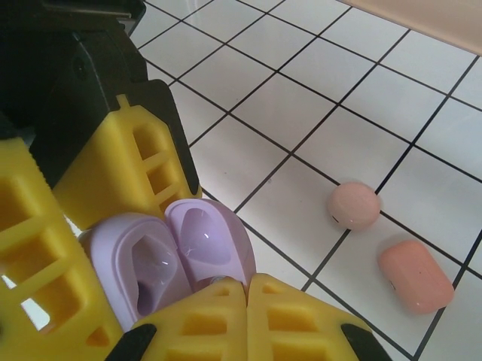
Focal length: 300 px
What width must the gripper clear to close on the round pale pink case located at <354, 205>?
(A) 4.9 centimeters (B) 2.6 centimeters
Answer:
(A)
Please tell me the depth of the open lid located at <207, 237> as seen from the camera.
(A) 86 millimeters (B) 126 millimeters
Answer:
(A)
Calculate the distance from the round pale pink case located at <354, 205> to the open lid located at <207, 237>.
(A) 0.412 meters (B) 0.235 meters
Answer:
(B)
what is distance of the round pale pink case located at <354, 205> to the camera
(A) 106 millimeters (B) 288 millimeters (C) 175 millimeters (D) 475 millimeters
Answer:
(B)
